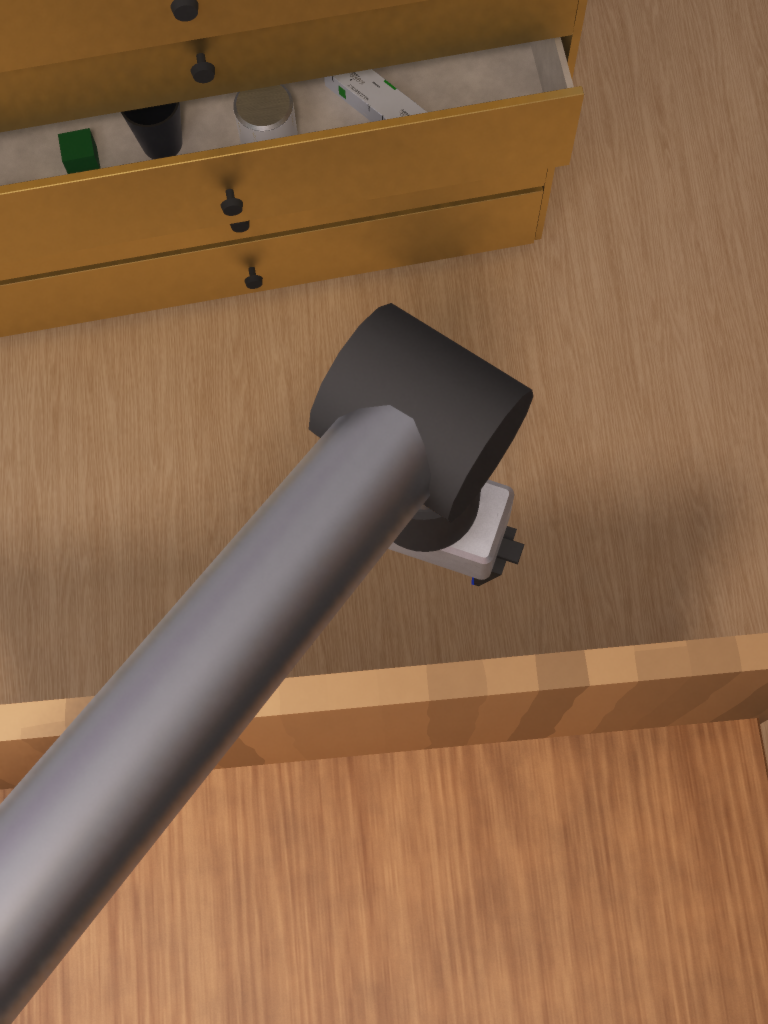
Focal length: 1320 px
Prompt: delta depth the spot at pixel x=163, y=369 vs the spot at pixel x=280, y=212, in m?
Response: 0.33 m

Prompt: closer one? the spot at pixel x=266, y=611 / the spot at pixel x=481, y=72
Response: the spot at pixel x=266, y=611

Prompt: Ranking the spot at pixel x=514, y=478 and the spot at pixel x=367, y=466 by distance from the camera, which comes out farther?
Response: the spot at pixel x=514, y=478

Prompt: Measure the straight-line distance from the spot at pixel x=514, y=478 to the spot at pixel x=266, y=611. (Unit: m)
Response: 1.49 m

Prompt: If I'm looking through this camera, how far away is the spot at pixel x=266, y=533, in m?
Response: 0.51 m

